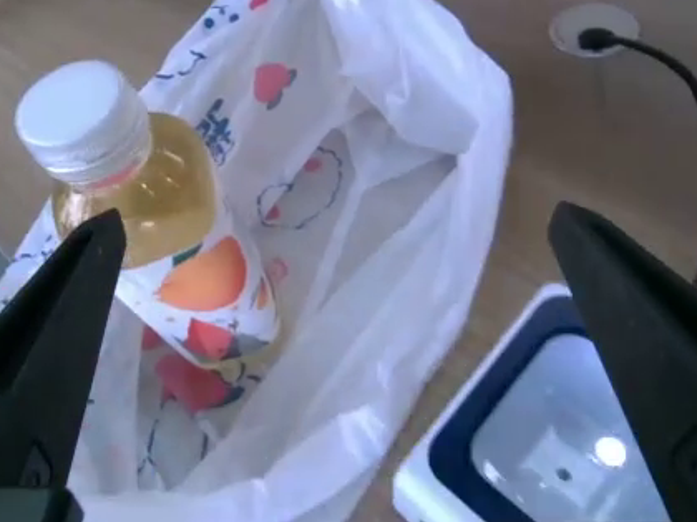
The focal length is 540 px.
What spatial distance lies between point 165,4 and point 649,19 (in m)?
0.422

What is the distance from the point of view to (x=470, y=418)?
20.7 cm

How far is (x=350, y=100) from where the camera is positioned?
0.363 metres

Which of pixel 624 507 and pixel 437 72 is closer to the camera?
pixel 624 507

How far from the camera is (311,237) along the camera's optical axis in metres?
0.333

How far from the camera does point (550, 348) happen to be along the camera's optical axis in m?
0.212

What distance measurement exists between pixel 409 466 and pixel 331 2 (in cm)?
24.8

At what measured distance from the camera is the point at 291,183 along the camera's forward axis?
1.162 ft

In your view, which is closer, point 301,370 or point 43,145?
point 43,145

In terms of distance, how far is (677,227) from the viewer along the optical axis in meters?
0.310

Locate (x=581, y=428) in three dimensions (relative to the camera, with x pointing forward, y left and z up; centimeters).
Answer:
(19.9, -8.1, -5.9)

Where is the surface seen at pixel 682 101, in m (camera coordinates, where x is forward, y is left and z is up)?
(0.362, -0.209, 0.101)

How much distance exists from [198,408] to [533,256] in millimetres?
201

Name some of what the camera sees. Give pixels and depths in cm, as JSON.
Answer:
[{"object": "scanner", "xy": [560, 436], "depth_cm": 20.0}, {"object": "bottle", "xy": [130, 171], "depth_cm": 17.0}, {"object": "bag", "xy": [428, 121], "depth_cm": 33.6}]

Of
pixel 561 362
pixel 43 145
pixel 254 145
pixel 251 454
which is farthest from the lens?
pixel 254 145

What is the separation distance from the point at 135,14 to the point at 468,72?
0.381 m

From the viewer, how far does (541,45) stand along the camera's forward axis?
1.353 feet

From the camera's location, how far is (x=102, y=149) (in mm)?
158
